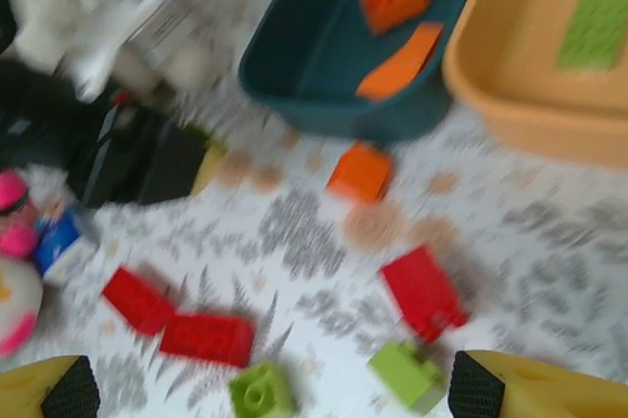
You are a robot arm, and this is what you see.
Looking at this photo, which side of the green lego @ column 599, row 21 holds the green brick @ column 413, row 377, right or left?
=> Left
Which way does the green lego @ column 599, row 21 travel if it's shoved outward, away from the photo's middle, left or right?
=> Right
